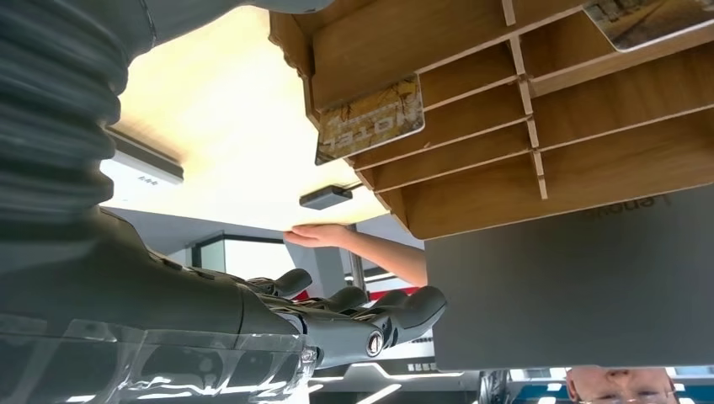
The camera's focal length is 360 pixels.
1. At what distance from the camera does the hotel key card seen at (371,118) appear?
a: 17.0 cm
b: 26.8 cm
a
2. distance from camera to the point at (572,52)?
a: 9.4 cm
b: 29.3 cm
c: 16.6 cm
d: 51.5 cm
c
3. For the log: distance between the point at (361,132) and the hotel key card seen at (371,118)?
0.9 cm
